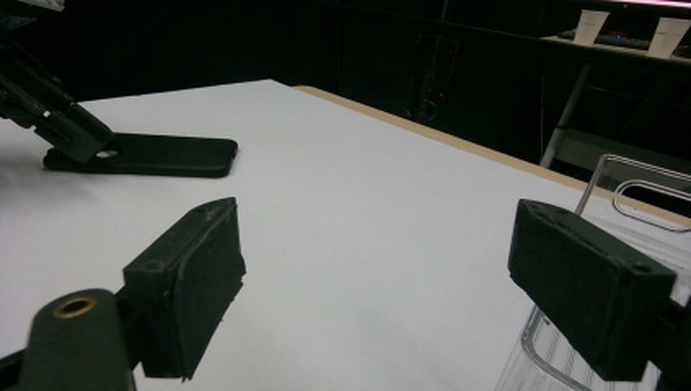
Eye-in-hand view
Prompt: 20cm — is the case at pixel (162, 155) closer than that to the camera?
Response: no

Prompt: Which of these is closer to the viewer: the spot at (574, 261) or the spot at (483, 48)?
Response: the spot at (574, 261)

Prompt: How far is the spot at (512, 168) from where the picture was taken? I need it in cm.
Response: 43.2cm

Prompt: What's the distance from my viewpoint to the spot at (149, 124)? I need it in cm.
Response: 43.8cm

